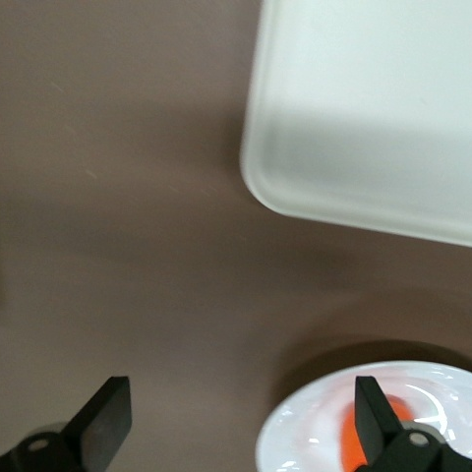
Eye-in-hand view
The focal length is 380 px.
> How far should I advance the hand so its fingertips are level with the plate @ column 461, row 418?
~15.1 centimeters.
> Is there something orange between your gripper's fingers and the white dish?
Yes, an orange object is on the white dish, partly hidden by your right gripper finger.
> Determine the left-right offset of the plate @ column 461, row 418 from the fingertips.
17.6 centimeters to the right.
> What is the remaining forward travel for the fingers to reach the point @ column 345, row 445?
~15.3 centimeters.
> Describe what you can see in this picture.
A white rectangular tray and a shiny white round dish with something orange on it sit on a brownish surface, with two black gripper fingers at the bottom of the view.
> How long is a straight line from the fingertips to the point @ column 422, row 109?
~18.6 centimeters.
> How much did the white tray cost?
I can't tell from the photo.
